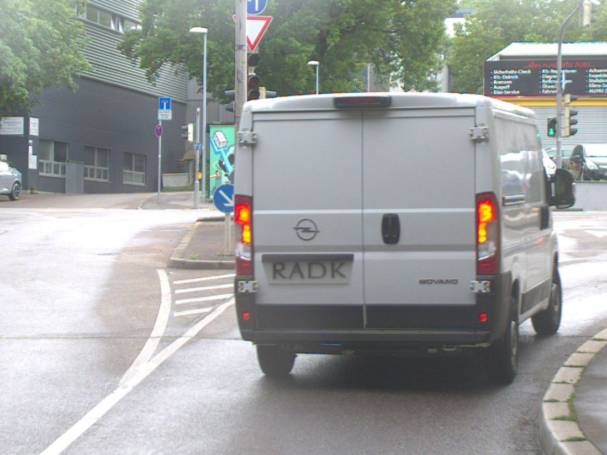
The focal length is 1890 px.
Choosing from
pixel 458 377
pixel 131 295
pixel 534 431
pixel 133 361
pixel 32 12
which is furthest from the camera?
pixel 32 12

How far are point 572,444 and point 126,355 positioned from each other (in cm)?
641

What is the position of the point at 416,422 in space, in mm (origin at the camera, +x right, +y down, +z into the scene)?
(776, 1332, 13023)

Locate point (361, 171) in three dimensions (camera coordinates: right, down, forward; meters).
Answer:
(0.42, -0.40, 13.66)

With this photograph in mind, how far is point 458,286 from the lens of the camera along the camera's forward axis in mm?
13550

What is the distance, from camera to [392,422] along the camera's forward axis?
1258 cm

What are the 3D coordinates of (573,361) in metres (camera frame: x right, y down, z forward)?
(2.31, 1.15, 16.31)

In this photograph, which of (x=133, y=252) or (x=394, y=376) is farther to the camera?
(x=133, y=252)

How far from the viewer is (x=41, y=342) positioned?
1771 cm

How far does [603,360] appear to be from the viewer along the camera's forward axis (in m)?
15.0

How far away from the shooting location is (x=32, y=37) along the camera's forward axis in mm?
74492

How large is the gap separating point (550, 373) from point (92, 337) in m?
4.78

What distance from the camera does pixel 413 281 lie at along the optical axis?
13.6m

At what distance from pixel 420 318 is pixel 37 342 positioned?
507 centimetres

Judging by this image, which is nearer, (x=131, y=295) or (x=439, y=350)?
(x=439, y=350)

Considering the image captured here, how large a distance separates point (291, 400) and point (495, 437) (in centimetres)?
183

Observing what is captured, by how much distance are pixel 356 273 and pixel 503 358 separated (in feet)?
4.24

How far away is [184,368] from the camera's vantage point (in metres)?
15.6

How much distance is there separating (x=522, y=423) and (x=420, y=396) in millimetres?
1290

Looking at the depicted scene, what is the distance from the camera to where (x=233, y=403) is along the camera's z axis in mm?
13516

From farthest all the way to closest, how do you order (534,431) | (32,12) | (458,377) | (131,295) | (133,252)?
(32,12)
(133,252)
(131,295)
(458,377)
(534,431)

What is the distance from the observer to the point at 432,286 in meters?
13.6

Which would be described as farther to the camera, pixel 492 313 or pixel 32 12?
pixel 32 12
